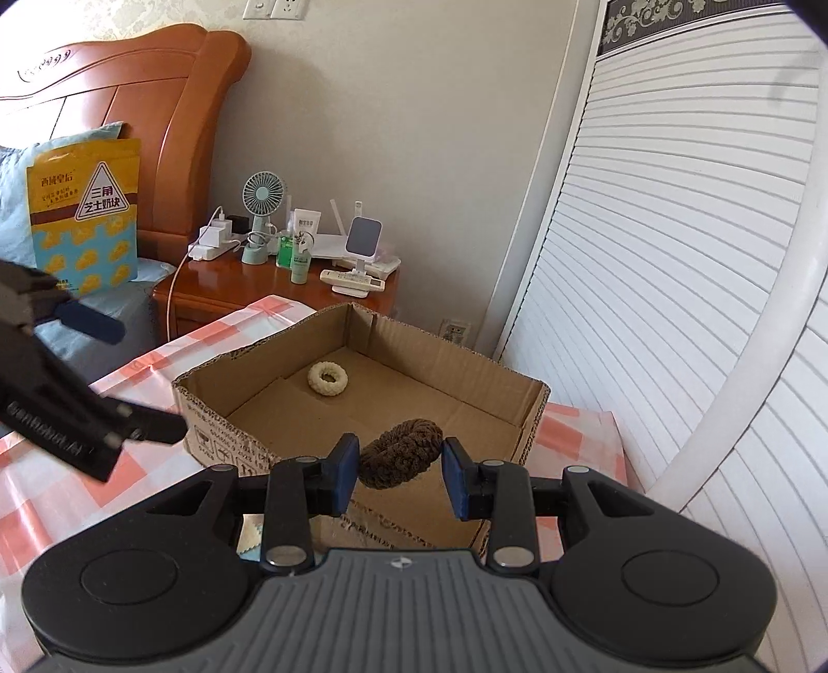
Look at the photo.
If the camera's far clipping plane were pulled steadily inward, which of the cream hair scrunchie located at (329, 389) or the brown scrunchie located at (403, 452) would get clipped first?
Answer: The cream hair scrunchie
From the middle of the image, which direction, left or right, should a sideways sweep go so that it meets the cardboard box located at (251, 410) on its way to the border?
Answer: Left
For a time-of-flight sensor at the lens, would the brown scrunchie located at (403, 452) or the cream hair scrunchie located at (329, 389) return its echo later? Answer the cream hair scrunchie located at (329, 389) or the brown scrunchie located at (403, 452).
Answer: The cream hair scrunchie
